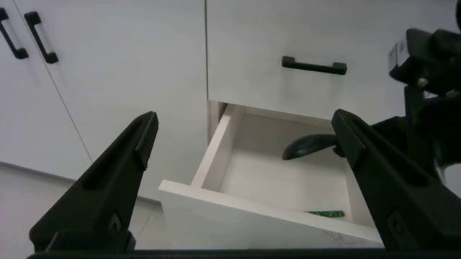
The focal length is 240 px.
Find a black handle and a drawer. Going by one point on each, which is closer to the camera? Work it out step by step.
Black handle: pixel (338, 69), depth: about 37.1 cm
Drawer: pixel (245, 201), depth: about 31.6 cm
Compare the depths: 31.6 < 37.1
Closer to the camera: drawer
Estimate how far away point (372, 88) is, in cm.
39.7
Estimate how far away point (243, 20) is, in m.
0.38
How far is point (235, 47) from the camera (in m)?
0.40
